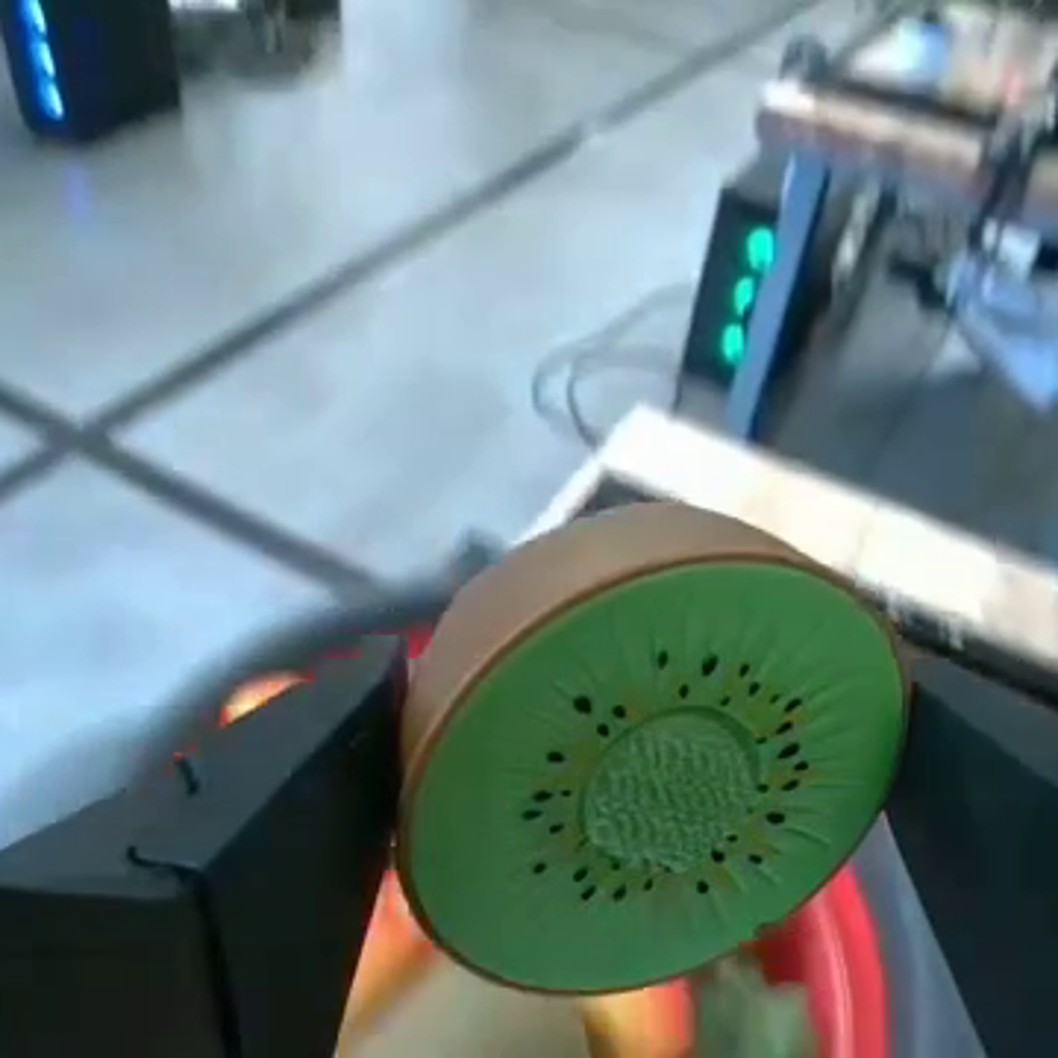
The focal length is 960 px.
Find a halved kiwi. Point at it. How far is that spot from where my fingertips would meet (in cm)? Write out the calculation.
Where the fingertips would meet: pixel (644, 703), depth ~ 11.0 cm
Halved kiwi: pixel (650, 724), depth ~ 8.2 cm
Forward = object depth - fingertip depth = 8.2 - 11.0 = -2.8 cm
Right of the fingertips ~ -0.2 cm
Down from the fingertips ~ -0.3 cm
Total distance = sqrt(forward**2 + right**2 + down**2) = sqrt((-2.8)**2 + (-0.2)**2 + (-0.3)**2) = 2.8 cm
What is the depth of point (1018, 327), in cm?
193.5
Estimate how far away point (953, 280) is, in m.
2.239
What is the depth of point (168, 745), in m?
0.237
